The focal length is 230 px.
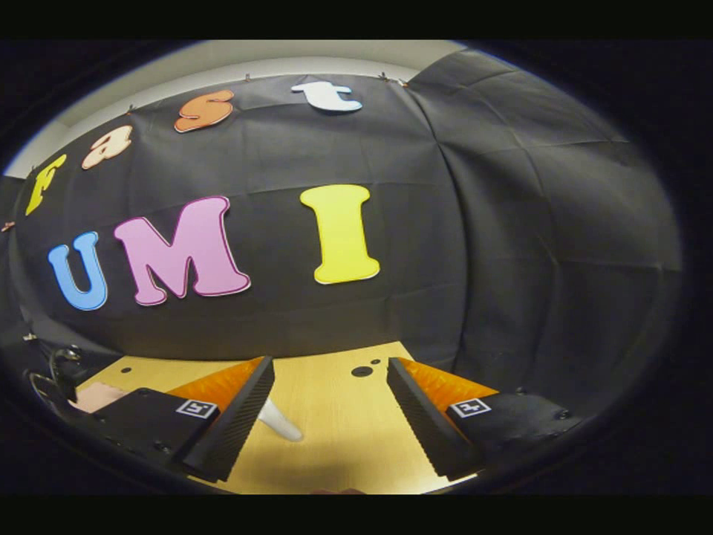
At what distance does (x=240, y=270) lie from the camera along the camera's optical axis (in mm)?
485

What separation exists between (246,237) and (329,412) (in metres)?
0.488

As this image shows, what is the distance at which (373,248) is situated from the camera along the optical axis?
553 mm

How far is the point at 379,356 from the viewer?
23.21 inches

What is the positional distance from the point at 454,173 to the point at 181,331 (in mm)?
967

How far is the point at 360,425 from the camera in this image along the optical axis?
0.338 m

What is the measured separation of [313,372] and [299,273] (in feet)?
0.988

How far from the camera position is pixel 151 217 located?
1.249ft

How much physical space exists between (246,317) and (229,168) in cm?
43.9

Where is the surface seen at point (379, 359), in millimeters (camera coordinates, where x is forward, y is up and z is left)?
(576, -285, -72)

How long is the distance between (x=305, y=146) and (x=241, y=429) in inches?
22.77

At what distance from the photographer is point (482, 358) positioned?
607 millimetres

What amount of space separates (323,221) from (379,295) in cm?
25.8

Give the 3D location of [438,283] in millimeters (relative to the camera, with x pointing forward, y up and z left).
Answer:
(627, -48, -243)

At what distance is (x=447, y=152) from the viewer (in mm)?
539

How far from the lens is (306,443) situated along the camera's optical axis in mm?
283

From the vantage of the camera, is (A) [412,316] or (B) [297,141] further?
(A) [412,316]

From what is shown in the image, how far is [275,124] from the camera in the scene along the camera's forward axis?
42.1 cm

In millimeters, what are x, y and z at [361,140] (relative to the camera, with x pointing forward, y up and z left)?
(483, 369, -26)

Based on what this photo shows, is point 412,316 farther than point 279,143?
Yes
